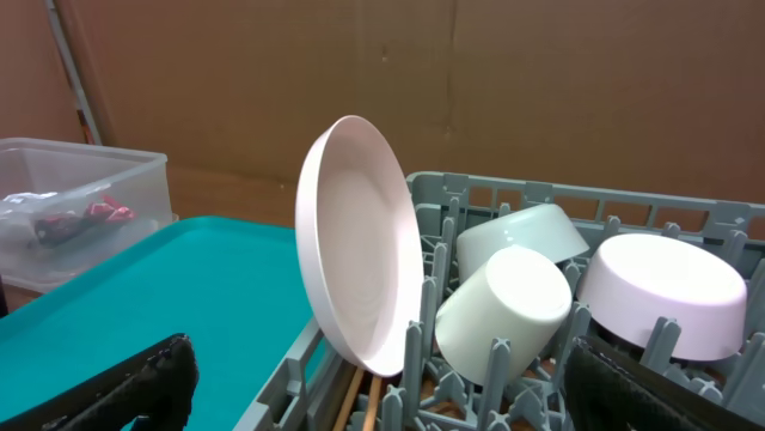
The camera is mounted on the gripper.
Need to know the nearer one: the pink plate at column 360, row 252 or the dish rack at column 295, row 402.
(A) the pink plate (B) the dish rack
B
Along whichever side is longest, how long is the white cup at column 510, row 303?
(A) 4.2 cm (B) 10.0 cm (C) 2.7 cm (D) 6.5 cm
B
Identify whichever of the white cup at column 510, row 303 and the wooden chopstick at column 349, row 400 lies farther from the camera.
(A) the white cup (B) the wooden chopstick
B
